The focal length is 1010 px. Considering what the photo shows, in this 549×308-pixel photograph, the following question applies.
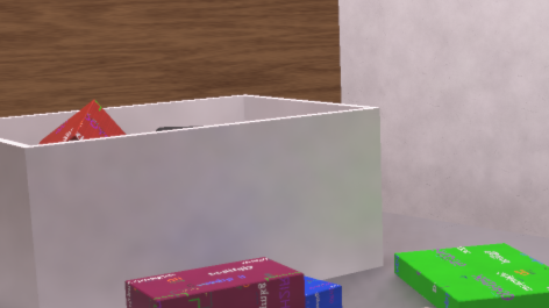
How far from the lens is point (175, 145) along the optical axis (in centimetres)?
92.0

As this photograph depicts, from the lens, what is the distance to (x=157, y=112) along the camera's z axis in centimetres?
119.0

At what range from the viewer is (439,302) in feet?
2.983

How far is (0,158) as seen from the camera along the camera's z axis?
0.895m

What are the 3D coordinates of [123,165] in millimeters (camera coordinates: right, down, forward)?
(-132, 10, 893)

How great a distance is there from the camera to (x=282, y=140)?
3.232ft

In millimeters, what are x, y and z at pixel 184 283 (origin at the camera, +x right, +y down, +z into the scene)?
(-68, 98, 767)

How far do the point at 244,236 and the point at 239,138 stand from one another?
95 millimetres

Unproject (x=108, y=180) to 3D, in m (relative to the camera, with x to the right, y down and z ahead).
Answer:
(-0.144, 0.023, 0.887)

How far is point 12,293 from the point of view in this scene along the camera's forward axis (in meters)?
0.916

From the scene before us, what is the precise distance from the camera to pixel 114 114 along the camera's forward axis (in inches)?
45.65

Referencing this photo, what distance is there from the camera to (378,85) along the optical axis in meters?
1.509

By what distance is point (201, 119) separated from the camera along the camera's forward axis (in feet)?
4.015
